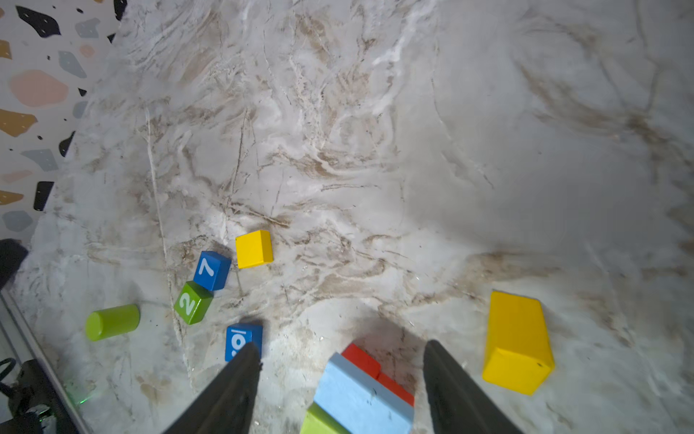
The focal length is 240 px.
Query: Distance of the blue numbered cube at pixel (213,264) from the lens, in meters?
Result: roughly 0.247 meters
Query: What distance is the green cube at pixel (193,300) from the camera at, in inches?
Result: roughly 9.8 inches
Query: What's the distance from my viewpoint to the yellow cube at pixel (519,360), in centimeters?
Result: roughly 14.3 centimeters
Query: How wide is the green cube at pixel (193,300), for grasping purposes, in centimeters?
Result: roughly 3.2 centimeters
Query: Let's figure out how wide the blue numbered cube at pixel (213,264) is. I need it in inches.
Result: roughly 1.2 inches
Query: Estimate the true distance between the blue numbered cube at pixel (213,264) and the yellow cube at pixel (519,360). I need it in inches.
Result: roughly 10.2 inches
